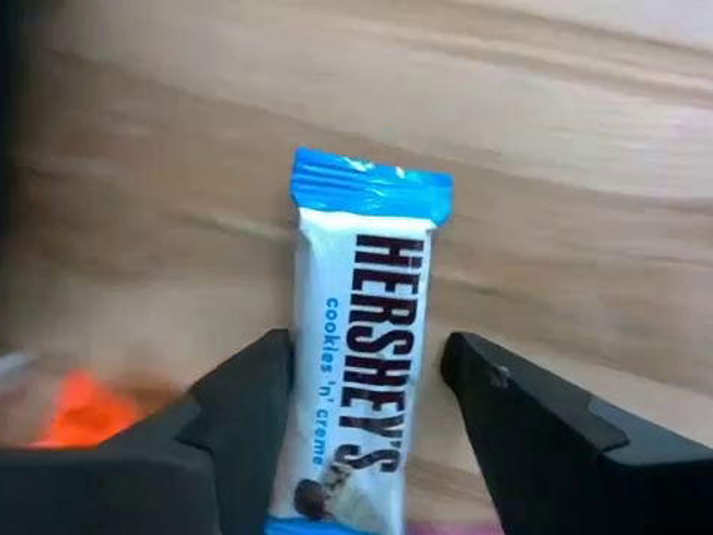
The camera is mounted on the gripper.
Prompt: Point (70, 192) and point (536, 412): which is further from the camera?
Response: Point (70, 192)

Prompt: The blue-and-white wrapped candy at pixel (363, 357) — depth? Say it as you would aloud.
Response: Four inches

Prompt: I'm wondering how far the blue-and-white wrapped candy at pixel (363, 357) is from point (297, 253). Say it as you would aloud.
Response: One inch

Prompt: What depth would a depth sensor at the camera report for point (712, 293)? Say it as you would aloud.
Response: Four inches

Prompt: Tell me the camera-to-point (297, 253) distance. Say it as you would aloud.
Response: Four inches

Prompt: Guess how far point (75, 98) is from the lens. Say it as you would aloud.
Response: Four inches

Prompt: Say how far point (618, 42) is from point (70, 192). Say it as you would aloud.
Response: Five inches

